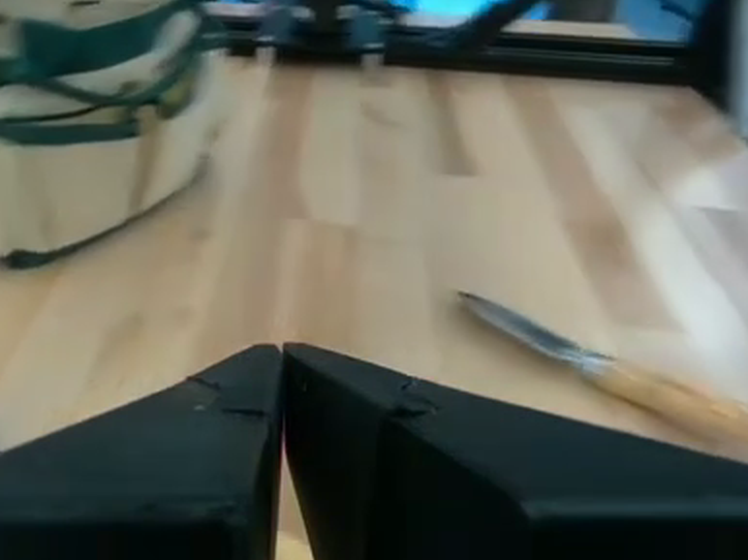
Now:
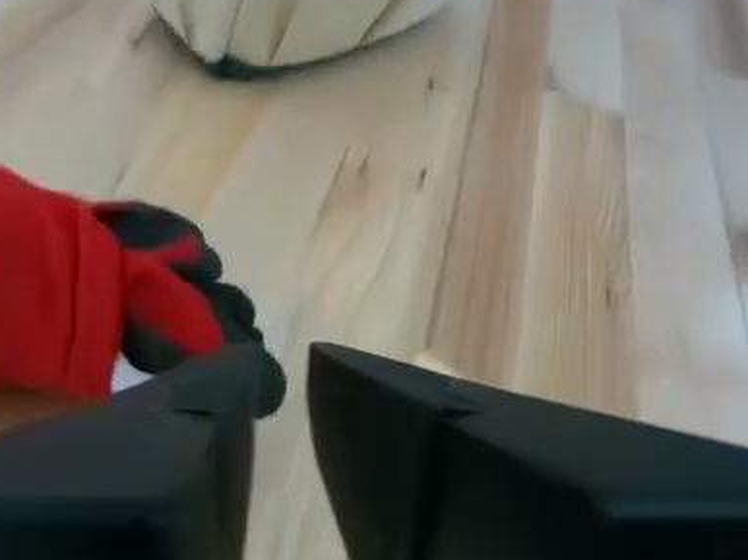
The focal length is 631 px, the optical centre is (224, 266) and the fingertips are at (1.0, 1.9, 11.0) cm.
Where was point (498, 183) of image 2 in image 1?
[250, 305]
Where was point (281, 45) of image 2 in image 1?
[55, 234]
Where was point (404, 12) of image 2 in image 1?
[157, 186]
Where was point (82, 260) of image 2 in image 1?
out of view
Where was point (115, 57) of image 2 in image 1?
out of view
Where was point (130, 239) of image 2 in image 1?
out of view
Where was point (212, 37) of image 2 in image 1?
out of view
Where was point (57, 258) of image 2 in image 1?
out of view
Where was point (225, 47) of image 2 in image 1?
[9, 245]
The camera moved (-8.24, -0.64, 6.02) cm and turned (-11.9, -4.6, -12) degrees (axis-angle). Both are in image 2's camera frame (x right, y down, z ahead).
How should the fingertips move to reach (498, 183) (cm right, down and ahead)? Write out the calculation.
Same point in image 1: (250, 305)
Lens distortion: small
With the camera's turn undone = (250, 305) rotated by (11.9, 4.6, 12) degrees = (306, 184)
Parallax in x = 306 - 498 = -192 px
Pixels from centre = 306 - 224 = 82 px
Depth = (focal length × move right - pixels from centre × move ahead) / parallax = (631 × (-8.24) - 82 × 6.02) / (-192) = (-5199.44 - 493.64) / (-192) = -5693.08 / (-192) = 29.7 cm
Right of the camera = (x - centre x) × depth / focal length = (498 - 224) × 29.7 / 631 = 12.9 cm
Down from the camera = (y - centre y) × depth / focal length = (183 - 266) × 29.7 / 631 = -3.9 cm
From the fingertips = (right, down, depth) - fingertips = (12.9, -3.9, 29.7) - (1.0, 1.9, 11.0) = (11.9, -5.8, 18.7) cm
Is that point where the fingertips would close? no
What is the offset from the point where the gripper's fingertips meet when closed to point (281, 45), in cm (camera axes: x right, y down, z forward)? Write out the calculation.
Same point in image 1: (55, 234)
Lens distortion: small
With the camera's turn undone = (55, 234) rotated by (11.9, 4.6, 12) degrees = (127, 71)
Parallax in x = 127 - 281 = -154 px
Pixels from centre = 127 - 224 = -97 px
Depth = (focal length × move right - pixels from centre × move ahead) / parallax = (631 × (-8.24) - (-97) × 6.02) / (-154) = (-5199.44 - (-583.94)) / (-154) = -4615.5 / (-154) = 30.0 cm
Right of the camera = (x - centre x) × depth / focal length = (281 - 224) × 30.0 / 631 = 2.7 cm
Down from the camera = (y - centre y) × depth / focal length = (45 - 266) × 30.0 / 631 = -10.5 cm
From the fingertips = (right, down, depth) - fingertips = (2.7, -10.5, 30.0) - (1.0, 1.9, 11.0) = (1.7, -12.4, 19.0) cm
Is that point where the fingertips would close? no
